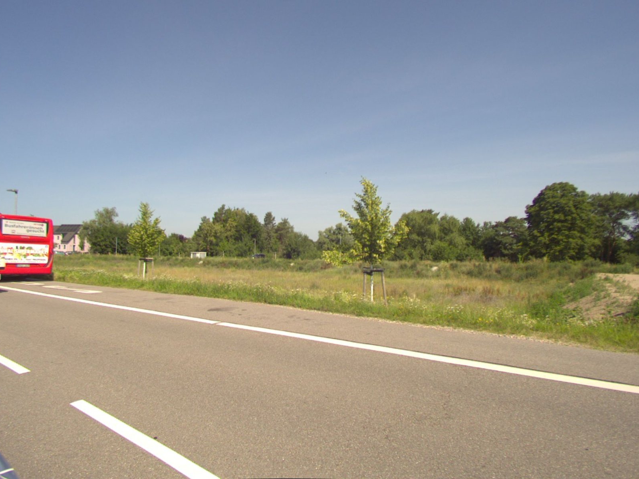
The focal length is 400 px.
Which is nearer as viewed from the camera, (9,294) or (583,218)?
(9,294)

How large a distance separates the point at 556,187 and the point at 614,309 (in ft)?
177

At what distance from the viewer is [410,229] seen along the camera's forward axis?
11.4m

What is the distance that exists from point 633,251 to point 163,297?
82369 millimetres

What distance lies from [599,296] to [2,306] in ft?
84.6

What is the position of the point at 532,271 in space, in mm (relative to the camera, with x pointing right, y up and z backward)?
(23480, -3420, -46216)

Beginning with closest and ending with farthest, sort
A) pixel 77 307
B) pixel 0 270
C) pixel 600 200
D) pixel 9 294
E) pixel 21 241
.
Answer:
1. pixel 77 307
2. pixel 0 270
3. pixel 9 294
4. pixel 21 241
5. pixel 600 200

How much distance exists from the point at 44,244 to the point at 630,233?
301 feet

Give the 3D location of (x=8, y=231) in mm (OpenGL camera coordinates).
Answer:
(-13789, 343, -16660)

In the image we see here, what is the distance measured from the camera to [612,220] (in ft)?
252

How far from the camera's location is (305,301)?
11205mm

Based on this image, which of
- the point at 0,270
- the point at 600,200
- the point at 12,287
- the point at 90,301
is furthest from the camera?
the point at 600,200

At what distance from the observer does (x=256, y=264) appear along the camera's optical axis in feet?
231

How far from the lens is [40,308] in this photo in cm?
948

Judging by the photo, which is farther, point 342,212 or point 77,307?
point 342,212

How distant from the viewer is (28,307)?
9.59 m

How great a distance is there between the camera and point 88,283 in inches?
689

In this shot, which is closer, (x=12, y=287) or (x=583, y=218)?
(x=12, y=287)

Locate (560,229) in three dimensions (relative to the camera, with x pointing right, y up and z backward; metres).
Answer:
(37.13, 1.55, -64.63)

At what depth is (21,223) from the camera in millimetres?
17123

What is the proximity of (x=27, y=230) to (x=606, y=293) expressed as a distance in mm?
28718

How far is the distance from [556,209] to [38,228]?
66438 millimetres

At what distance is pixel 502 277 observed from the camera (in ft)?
154
